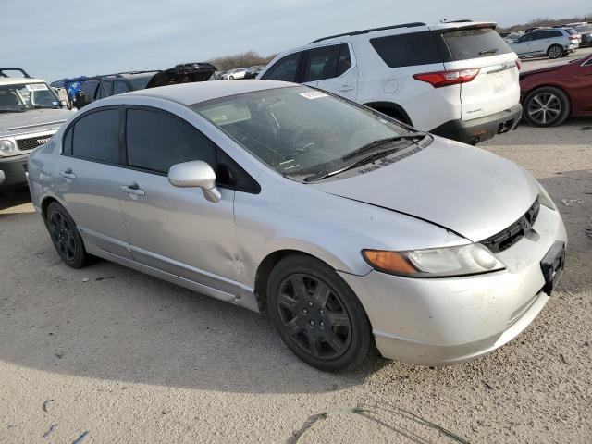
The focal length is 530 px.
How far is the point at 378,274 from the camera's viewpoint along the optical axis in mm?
2535

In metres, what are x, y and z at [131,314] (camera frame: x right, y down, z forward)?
(-1.24, 0.70, 3.99)

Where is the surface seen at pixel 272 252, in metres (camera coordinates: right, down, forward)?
(-0.13, 0.18, 2.99)

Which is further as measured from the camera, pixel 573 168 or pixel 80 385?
pixel 573 168

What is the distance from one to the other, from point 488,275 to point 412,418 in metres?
0.79

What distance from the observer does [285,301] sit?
3.05 meters

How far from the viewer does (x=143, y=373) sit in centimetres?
321

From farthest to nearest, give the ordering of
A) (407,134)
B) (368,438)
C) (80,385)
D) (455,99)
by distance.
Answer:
(455,99) > (407,134) > (80,385) > (368,438)

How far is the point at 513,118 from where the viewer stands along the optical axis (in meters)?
6.72

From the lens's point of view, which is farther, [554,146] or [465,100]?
[554,146]

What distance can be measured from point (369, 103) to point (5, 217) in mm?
5183

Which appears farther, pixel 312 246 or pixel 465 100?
pixel 465 100

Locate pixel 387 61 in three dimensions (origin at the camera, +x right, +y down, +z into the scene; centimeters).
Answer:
(120, -211, 695)

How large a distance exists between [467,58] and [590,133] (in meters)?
3.11

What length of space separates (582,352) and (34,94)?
9204 millimetres

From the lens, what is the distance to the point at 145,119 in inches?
152

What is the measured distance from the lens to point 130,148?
3932 mm

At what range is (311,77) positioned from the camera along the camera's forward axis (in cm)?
766

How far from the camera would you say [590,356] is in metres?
2.85

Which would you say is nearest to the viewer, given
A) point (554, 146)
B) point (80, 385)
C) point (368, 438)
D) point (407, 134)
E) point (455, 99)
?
point (368, 438)

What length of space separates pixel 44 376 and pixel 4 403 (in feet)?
0.89

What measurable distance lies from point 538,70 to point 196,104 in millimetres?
7389

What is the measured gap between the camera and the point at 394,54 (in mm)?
6898
